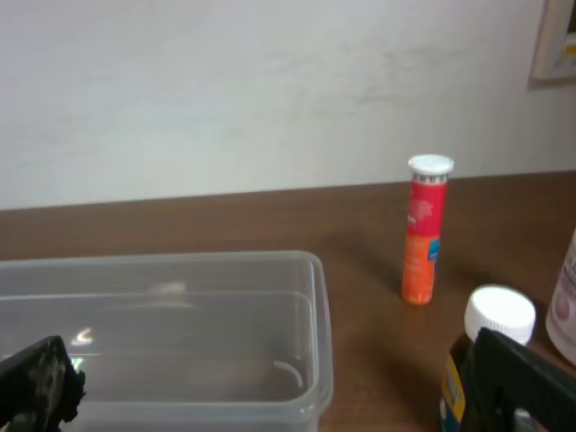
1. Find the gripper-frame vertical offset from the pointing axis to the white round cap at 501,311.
It's 0.054 m down.
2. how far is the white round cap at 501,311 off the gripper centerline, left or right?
Around 0.123 m to the right.
